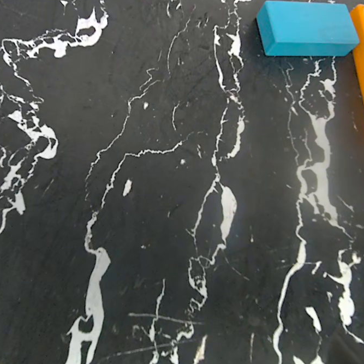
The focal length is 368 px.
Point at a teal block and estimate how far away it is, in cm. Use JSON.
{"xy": [306, 29], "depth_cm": 23.0}
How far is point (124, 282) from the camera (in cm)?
17.1
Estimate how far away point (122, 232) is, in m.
0.179
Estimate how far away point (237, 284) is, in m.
0.181
